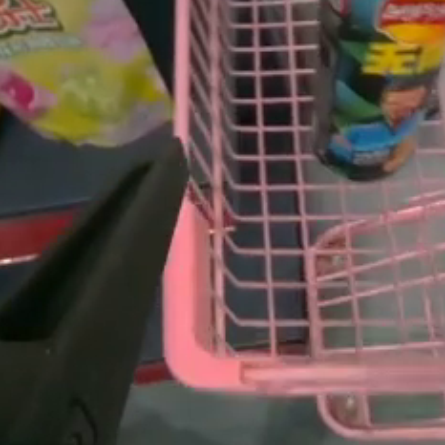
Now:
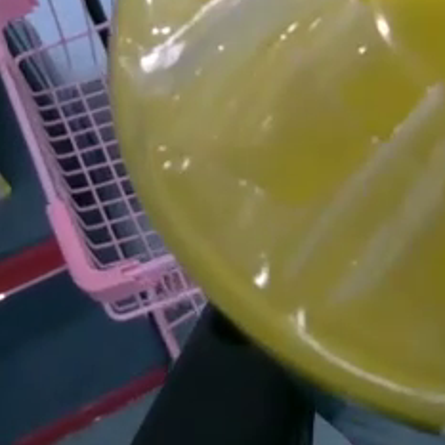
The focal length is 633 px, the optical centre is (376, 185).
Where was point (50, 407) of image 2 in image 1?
hidden
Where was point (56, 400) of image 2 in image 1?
hidden
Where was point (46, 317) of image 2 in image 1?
hidden
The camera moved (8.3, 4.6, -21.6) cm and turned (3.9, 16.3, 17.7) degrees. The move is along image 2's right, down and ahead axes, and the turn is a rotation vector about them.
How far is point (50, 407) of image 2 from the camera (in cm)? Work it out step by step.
Match in image 1: hidden, so can't triangulate
Depth by eye ≈ 95.2 cm
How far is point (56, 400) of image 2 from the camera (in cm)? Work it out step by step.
Match in image 1: hidden, so can't triangulate
Depth by eye ≈ 95.7 cm
